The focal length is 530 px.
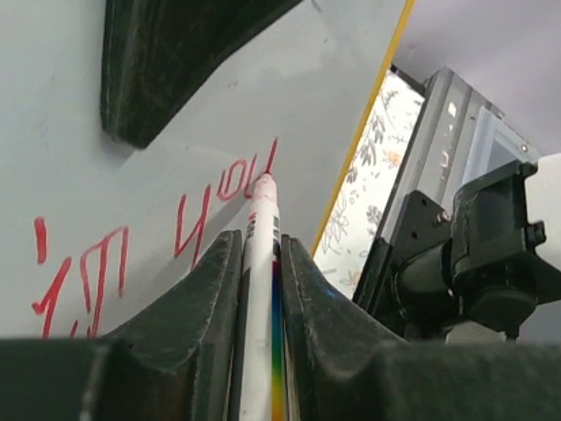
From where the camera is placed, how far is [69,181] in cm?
11.7

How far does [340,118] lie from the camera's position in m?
0.230

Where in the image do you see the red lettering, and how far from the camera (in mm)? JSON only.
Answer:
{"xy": [179, 226], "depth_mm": 169}

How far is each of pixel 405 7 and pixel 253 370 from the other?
177 millimetres

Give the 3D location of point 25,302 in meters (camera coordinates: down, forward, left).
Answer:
(0.022, 0.128, 0.062)

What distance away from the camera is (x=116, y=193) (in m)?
0.133

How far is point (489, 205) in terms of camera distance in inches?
13.17

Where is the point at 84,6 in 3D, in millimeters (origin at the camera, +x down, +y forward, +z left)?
(-37, 94, 36)

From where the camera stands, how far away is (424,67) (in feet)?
1.985

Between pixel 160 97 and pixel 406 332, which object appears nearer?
pixel 160 97

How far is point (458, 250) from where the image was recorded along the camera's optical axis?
13.52 inches

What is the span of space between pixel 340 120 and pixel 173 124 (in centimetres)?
11.0

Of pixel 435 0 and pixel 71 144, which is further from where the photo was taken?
pixel 435 0

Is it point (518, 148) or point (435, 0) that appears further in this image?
point (518, 148)

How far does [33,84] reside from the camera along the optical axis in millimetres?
95

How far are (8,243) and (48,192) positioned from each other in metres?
0.014

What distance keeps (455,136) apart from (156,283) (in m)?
0.460

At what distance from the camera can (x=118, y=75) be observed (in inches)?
4.08

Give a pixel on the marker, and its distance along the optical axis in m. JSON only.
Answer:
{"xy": [257, 300], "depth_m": 0.114}
